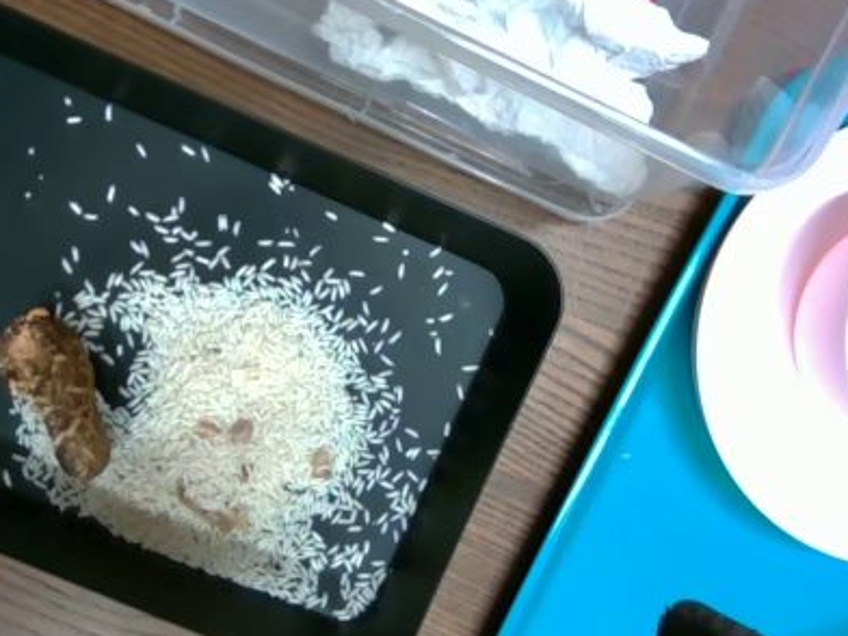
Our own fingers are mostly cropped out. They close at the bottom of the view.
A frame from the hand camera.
[request] teleop check: sideways distance from claw to the teal tray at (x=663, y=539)?
[reply] Roughly 15.1 centimeters to the right.
[request] Compute the lateral displacement of the brown scrap at (x=40, y=347) from the center of the fingertips.
[reply] My estimate is 10.8 centimeters to the left.
[request] In the direction the gripper is pointing, how far off is the teal tray?
[reply] Roughly 17.6 centimeters.
[request] What distance separates the brown scrap at (x=40, y=347) from the camera?
[reply] Estimated at 26.9 centimeters.
